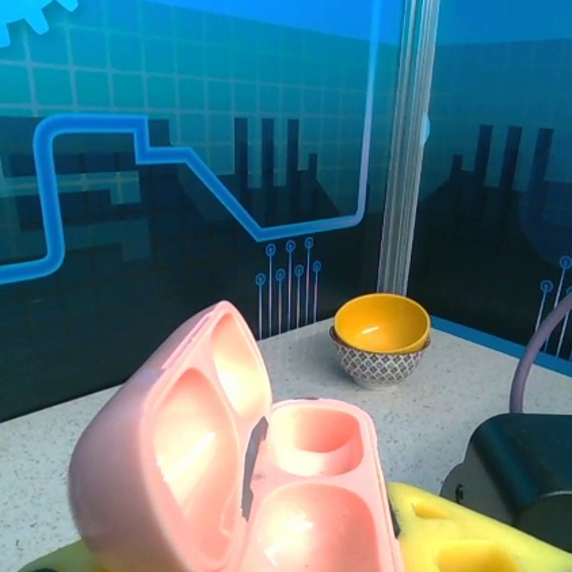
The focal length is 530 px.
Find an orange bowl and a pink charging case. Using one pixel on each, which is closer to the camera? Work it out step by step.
Orange bowl: at (381, 335), depth ~ 65.8 cm
Pink charging case: at (300, 541), depth ~ 6.7 cm
Compare the depths: 6.7 < 65.8
Closer to the camera: pink charging case
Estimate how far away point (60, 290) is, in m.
0.541
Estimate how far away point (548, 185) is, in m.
0.710
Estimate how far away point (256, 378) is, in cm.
9.6
